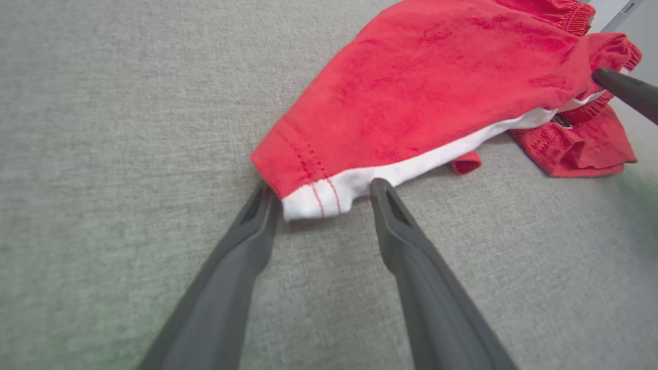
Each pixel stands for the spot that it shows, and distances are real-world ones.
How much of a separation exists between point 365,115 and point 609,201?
18.8 centimetres

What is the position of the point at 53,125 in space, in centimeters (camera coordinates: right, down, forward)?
(-9.5, -2.0, 9.5)

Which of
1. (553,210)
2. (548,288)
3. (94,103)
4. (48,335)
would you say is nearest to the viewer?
(48,335)

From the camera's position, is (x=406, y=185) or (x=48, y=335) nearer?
(x=48, y=335)

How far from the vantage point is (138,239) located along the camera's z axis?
0.085 meters

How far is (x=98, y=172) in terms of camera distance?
9.2cm

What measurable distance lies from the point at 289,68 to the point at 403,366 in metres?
0.141

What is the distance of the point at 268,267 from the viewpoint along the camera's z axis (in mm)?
93

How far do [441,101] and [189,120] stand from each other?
0.394 ft

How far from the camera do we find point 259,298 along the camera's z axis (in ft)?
0.289

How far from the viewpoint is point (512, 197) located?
0.492ft

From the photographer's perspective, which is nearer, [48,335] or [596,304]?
[48,335]

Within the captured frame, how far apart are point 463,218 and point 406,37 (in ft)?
0.332

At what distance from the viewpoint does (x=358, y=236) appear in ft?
0.357

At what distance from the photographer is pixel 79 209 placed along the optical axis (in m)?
0.084

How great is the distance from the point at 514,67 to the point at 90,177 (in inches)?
8.91

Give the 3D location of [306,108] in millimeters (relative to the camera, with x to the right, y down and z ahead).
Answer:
(-9, -30, 111)

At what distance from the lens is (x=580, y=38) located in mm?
191

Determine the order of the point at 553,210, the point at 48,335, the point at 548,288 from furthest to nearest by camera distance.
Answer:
the point at 553,210 → the point at 548,288 → the point at 48,335

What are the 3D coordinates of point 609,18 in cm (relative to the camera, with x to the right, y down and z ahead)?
(94.3, -55.8, 86.1)

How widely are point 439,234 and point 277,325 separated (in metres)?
0.074

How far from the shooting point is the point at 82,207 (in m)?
0.085

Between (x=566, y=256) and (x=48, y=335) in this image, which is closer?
(x=48, y=335)
